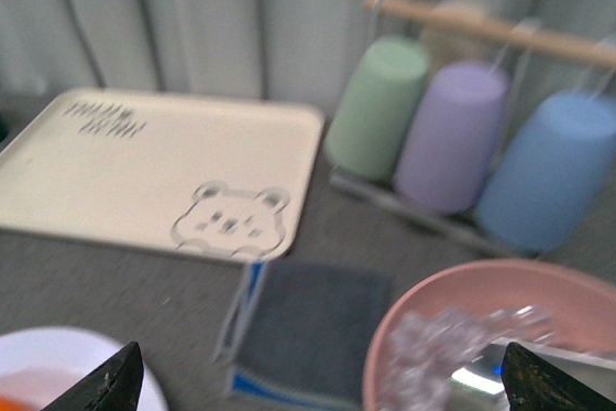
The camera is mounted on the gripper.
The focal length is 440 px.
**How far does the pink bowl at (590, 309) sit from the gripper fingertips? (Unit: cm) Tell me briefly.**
It measures 26.7 centimeters.

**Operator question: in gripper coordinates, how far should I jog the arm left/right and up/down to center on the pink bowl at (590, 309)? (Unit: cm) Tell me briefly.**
The gripper should go 19.4 centimeters right and 10.2 centimeters down.

